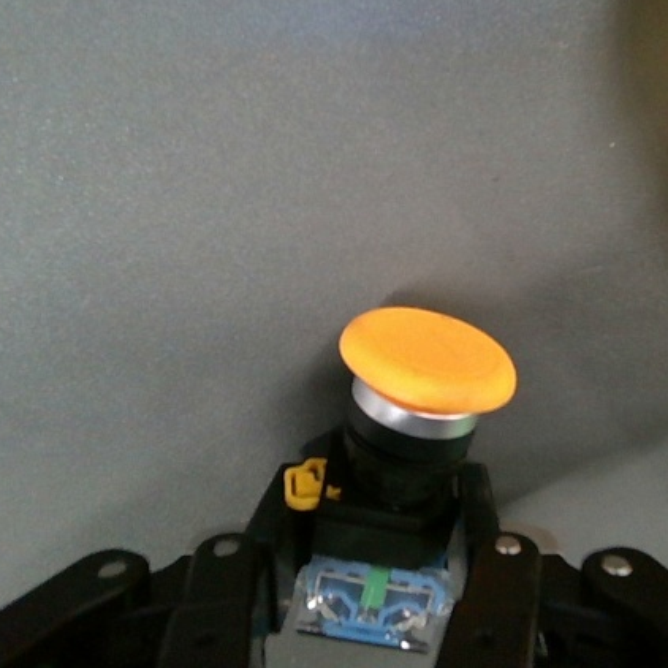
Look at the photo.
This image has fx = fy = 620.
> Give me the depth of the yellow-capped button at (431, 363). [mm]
122 mm.
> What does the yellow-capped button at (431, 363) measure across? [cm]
3.6 cm.
